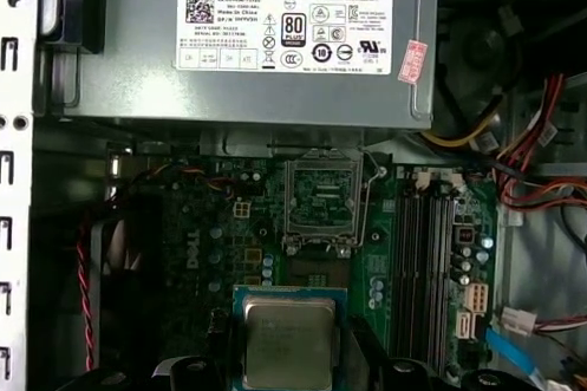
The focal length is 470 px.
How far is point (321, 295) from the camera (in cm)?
16.3
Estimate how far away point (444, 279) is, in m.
0.308
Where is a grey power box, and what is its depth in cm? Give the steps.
Location: (287, 12)
Edge pixels: (107, 6), (434, 17)
Span in the image = sqrt((434 - 107)**2 + (17 - 6)**2) = 327 px
Real span ~ 11.8 cm
Distance = focal length * real span / span in the image = 470 * 11.8 / 327 = 17.0 cm
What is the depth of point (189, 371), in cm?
10.6
